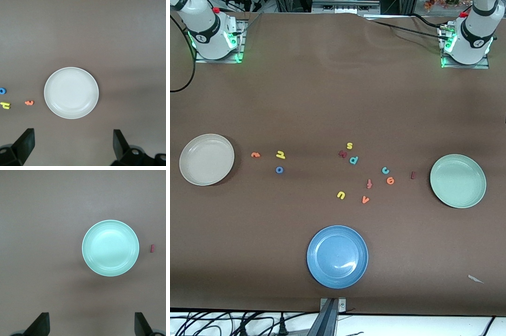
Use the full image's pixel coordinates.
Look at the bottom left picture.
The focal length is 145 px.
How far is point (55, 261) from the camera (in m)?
0.537
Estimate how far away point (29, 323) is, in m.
0.594
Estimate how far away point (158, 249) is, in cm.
52.4
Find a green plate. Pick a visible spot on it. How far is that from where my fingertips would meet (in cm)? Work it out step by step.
Where the fingertips would meet: pixel (92, 315), depth ≈ 16.4 cm
Green plate: pixel (110, 248), depth ≈ 51.8 cm
Forward = object depth - fingertip depth = 51.8 - 16.4 = 35.4 cm
Right of the fingertips ≈ 4.1 cm
Down from the fingertips ≈ -10.7 cm
Total distance = √(forward² + right² + down²) = √(35.4² + 4.1² + (-10.7)²) = 37.2 cm
